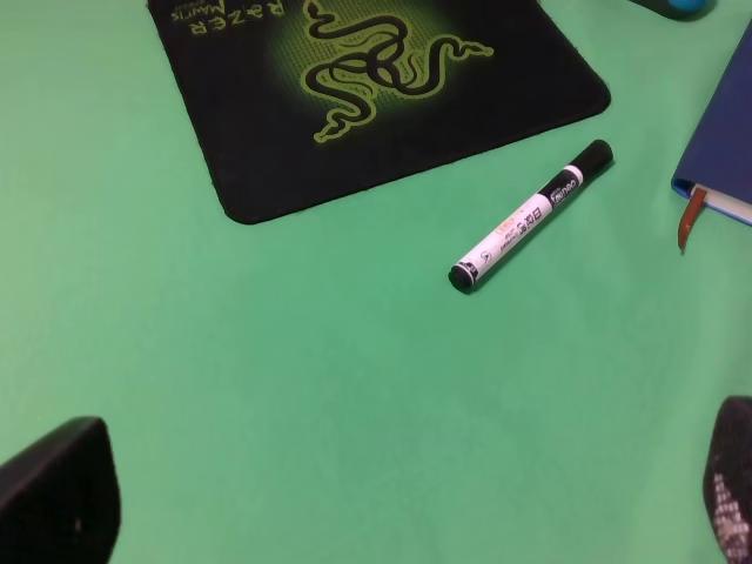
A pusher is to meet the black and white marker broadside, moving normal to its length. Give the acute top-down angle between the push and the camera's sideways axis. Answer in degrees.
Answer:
43
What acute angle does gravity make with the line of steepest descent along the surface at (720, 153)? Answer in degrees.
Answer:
88
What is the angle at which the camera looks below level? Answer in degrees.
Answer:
58
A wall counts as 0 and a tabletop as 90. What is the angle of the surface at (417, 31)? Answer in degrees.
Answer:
89
